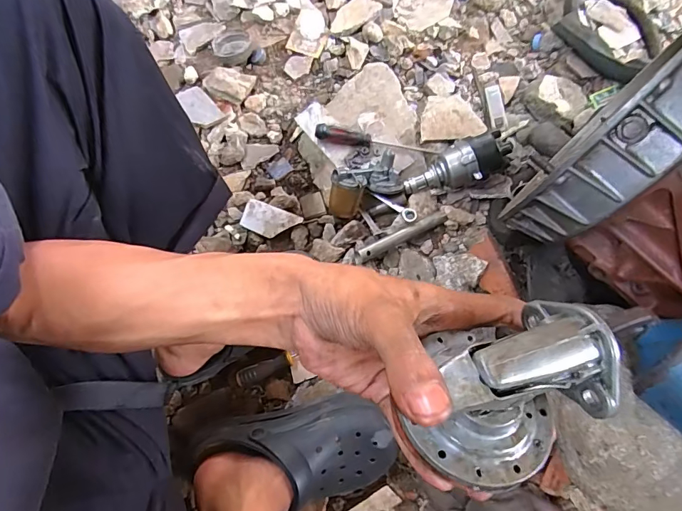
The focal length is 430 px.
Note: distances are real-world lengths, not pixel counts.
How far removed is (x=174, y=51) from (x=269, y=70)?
0.20 meters

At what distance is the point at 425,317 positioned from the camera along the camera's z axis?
0.750 feet

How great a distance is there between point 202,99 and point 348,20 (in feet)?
1.10

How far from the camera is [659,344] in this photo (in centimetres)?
39.2

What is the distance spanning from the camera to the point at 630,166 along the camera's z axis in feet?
1.27

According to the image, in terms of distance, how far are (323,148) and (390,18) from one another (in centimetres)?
34.3

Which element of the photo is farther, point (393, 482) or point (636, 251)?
point (393, 482)

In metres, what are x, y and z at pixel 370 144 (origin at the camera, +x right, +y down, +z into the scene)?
(0.051, -0.197, 0.762)

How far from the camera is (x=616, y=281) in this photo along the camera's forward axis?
51.6cm

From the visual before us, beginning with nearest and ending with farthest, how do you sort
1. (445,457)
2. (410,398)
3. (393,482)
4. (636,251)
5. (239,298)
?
(410,398) < (445,457) < (239,298) < (636,251) < (393,482)

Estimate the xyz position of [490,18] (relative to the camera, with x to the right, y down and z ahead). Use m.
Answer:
(0.307, -0.486, 0.887)

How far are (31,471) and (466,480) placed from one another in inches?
10.49

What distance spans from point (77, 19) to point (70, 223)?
156 mm

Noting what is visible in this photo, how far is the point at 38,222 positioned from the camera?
349mm

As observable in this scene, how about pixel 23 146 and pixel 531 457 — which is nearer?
pixel 531 457

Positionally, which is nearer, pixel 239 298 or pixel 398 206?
pixel 239 298

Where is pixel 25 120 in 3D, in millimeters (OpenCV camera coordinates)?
(-232, -99, 318)

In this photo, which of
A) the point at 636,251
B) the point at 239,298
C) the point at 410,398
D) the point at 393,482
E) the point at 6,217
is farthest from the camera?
the point at 393,482

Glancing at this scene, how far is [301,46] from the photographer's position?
34.38 inches

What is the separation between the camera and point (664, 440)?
0.42m

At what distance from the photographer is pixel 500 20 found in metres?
0.88

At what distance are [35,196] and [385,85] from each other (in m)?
0.64

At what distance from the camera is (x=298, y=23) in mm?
884
